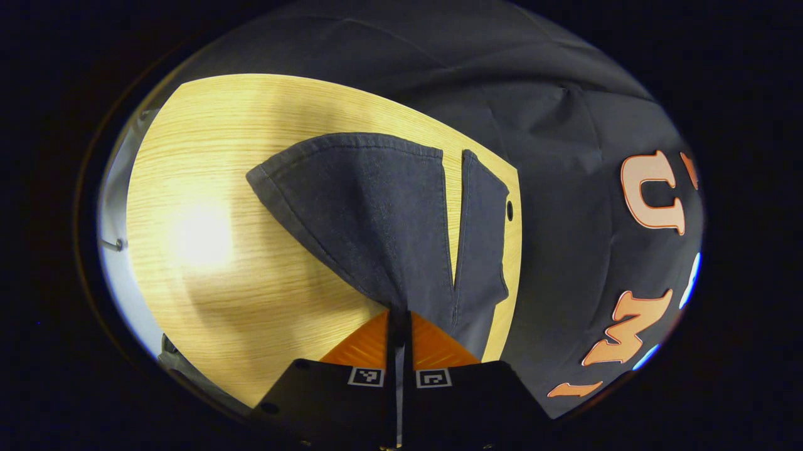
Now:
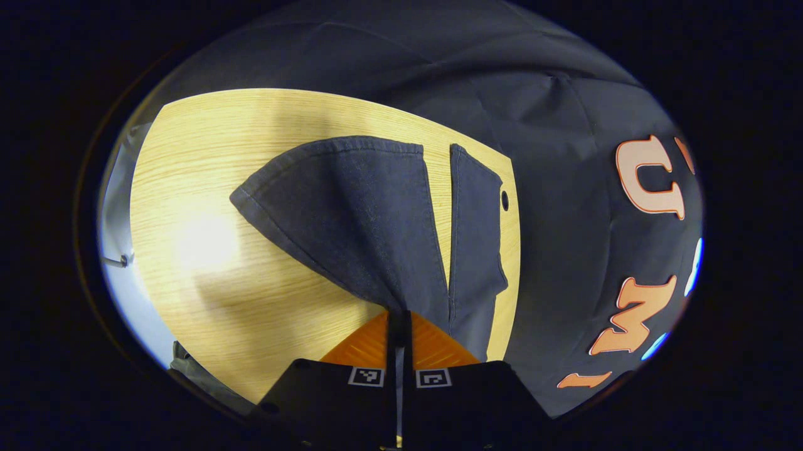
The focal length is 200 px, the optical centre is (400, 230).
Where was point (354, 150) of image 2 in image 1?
[376, 147]
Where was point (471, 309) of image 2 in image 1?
[472, 317]
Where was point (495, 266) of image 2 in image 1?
[497, 275]
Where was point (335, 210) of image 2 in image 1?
[348, 207]
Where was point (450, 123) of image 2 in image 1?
[462, 129]
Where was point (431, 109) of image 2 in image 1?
[443, 114]
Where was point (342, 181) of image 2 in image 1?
[358, 177]
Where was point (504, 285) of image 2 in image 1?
[504, 295]
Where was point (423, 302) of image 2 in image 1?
[428, 308]
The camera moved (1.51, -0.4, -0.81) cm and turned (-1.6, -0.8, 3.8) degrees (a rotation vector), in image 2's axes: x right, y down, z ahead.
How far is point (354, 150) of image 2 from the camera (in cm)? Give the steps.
Match in image 1: (376, 147)
Lens distortion: too large to triangulate
Estimated depth ≈ 18.3 cm
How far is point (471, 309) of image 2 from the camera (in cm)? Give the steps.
Match in image 1: (472, 317)
Lens distortion: too large to triangulate
Estimated depth ≈ 34.5 cm
